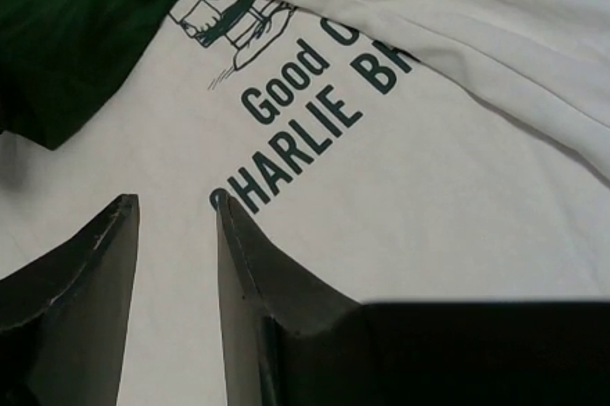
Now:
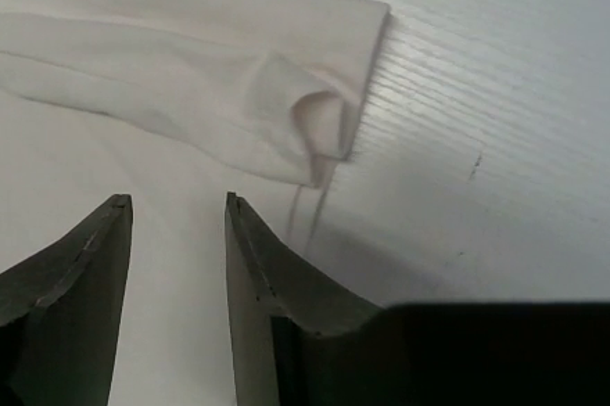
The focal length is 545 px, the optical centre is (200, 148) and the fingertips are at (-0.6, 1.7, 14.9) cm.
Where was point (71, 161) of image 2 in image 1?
[504, 174]
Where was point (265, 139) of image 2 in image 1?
out of view
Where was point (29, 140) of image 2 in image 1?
[467, 140]
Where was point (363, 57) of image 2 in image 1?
out of view
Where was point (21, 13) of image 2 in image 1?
[529, 38]
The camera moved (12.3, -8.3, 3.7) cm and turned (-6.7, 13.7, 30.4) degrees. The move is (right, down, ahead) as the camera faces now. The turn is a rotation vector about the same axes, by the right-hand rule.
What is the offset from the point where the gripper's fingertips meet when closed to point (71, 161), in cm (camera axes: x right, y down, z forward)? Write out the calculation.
In image 1: (504, 174)
Lens distortion: small
Corrected for the turn = (504, 174) rotated by (6.7, -13.7, -30.4) degrees = (318, 0)
Shift in x = 318 − 71 = 247 px
Pixels from centre = 318 − 200 = 118 px
Depth = (focal length × move right − pixels from centre × move ahead) ÷ shift = (545 × 12.3 − 118 × 3.7) ÷ 247 = (6703.5 − 436.6) ÷ 247 = 6266.9 ÷ 247 = 25.4 cm
Right of the camera = (x − centre x) × depth ÷ focal length = (71 − 200) × 25.4 ÷ 545 = -6.0 cm
Down from the camera = (y − centre y) × depth ÷ focal length = (161 − 148) × 25.4 ÷ 545 = 0.6 cm
Offset = (right, down, depth) − fingertips = (-6.0, 0.6, 25.4) − (-0.6, 1.7, 14.9) = (-5.4, -1.1, 10.5) cm
Is that point where the fingertips would close? no
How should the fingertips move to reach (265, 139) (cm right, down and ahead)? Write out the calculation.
In image 1: out of view, so can't triangulate
Depth by eye ≈ 21.1 cm
Right of the camera = (x − centre x) × depth ÷ focal length = (265 − 200) × 21.1 ÷ 545 = 2.5 cm
Down from the camera = (y − centre y) × depth ÷ focal length = (139 − 148) × 21.1 ÷ 545 = -0.3 cm
Offset = (right, down, depth) − fingertips = (2.5, -0.3, 21.1) − (-0.6, 1.7, 14.9) = (3.1, -2.0, 6.2) cm
Is that point where the fingertips would close? no
